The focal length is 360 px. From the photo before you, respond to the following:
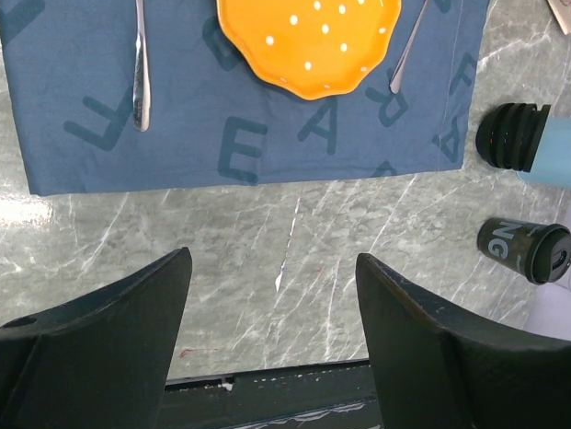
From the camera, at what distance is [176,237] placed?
13.44 inches

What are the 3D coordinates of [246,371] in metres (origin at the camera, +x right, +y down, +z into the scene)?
(-0.046, 0.185, 0.423)

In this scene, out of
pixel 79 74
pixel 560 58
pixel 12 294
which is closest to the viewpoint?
pixel 79 74

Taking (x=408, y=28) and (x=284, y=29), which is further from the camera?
(x=408, y=28)

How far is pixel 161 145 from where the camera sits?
309 millimetres

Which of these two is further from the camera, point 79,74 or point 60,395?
point 79,74

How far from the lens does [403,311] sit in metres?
0.088

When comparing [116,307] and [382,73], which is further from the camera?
[382,73]

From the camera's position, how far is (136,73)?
0.935ft

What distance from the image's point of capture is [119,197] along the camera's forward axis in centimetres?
30.9

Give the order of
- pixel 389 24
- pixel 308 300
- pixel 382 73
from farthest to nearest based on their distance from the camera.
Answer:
pixel 308 300 > pixel 382 73 > pixel 389 24

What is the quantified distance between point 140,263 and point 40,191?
10.2 centimetres

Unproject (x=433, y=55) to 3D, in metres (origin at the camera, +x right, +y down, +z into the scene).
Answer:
(0.176, -0.188, 0.424)

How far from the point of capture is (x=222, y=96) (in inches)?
12.70

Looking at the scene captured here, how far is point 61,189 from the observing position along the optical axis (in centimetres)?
27.7

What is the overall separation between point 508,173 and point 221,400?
53.3 cm

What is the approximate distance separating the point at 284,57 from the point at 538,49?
42.4 centimetres

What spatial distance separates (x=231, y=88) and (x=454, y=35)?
29.4cm

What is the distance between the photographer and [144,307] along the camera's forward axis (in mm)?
102

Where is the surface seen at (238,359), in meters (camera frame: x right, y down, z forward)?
(-0.054, 0.166, 0.412)

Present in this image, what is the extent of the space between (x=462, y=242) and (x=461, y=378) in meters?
0.549

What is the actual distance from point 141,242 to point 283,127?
174 mm

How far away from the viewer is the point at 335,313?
464 mm
